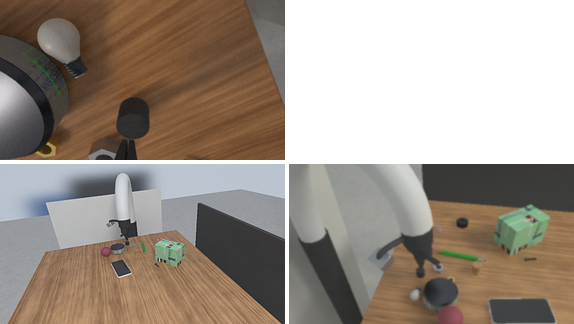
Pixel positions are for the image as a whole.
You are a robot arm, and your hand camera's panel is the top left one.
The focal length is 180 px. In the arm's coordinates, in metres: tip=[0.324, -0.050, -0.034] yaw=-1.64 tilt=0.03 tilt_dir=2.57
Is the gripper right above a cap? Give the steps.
Cap: at (133, 118)
Going straight down, the gripper lands at: (129, 130)
Gap right in the picture: about 0.003 m
Gap up in the picture: about 0.010 m
Picture right, in the arm's axes = (cos(yaw), sin(yaw)) = (cos(-1.64), sin(-1.64)) = (-0.069, -0.998)
Picture up, in the arm's axes = (-sin(yaw), cos(yaw)) = (0.998, -0.069)
Move = gap right * picture right + gap up * picture up = 0.003 * (-0.069, -0.998) + 0.010 * (0.998, -0.069) = (0.010, -0.004) m
New position = tip + move = (0.324, -0.050) + (0.010, -0.004) = (0.334, -0.054) m
Distance to move = sqrt(0.010^2 + (-0.004)^2) = 0.011 m
Lined up (within 0.02 m)? 0.011 < 0.02, so yes
